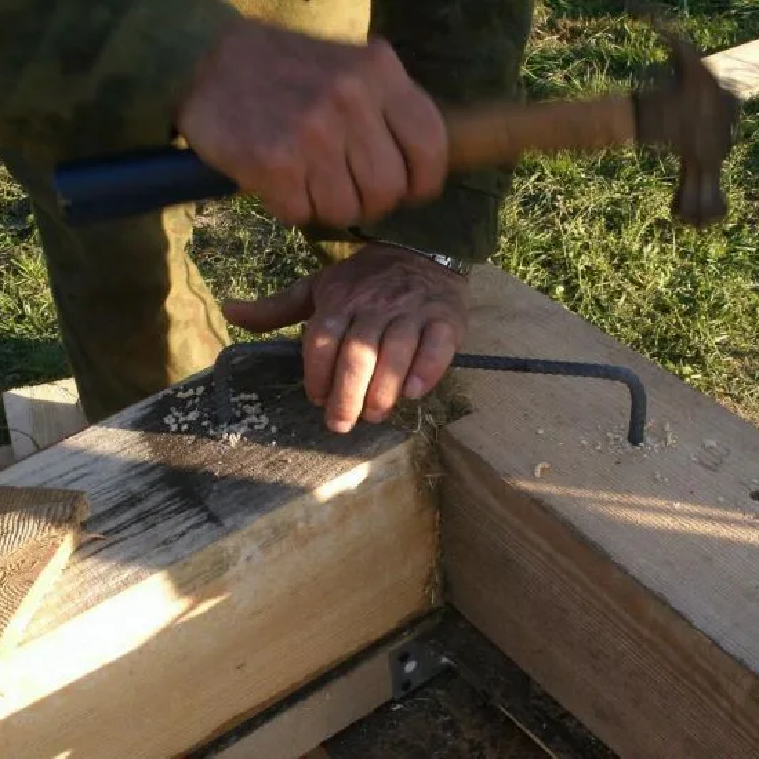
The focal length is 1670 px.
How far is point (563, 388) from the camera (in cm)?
99.4
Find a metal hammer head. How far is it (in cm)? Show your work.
Position in the image: (690, 129)
Edge pixels: (674, 33), (707, 222)
Size in pixels = √((707 - 674)² + (222 - 33)²) = 192 px
Real size ≈ 10.1 cm
Depth = focal length · real size / size in pixels = 1670 · 10.1 / 192 = 87.8 cm
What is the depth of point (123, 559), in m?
0.89
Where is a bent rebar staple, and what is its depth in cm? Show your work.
Position in the image: (457, 360)
Edge pixels: (217, 365), (643, 385)
Size in pixels = √((643 - 217)² + (385 - 365)²) = 426 px
Real size ≈ 24.7 cm
Depth = focal length · real size / size in pixels = 1670 · 24.7 / 426 = 96.8 cm
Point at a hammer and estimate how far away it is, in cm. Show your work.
Position in the image: (469, 144)
Edge pixels: (55, 188), (734, 116)
Size in pixels = √((734 - 55)² + (188 - 116)²) = 683 px
Real size ≈ 36.1 cm
Depth = focal length · real size / size in pixels = 1670 · 36.1 / 683 = 88.3 cm
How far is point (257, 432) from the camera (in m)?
0.96
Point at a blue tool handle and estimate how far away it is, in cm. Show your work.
Position in the image: (135, 184)
Edge pixels: (55, 192), (232, 180)
Size in pixels = √((232 - 55)² + (192 - 180)²) = 177 px
Real size ≈ 9.3 cm
Depth = focal length · real size / size in pixels = 1670 · 9.3 / 177 = 87.7 cm
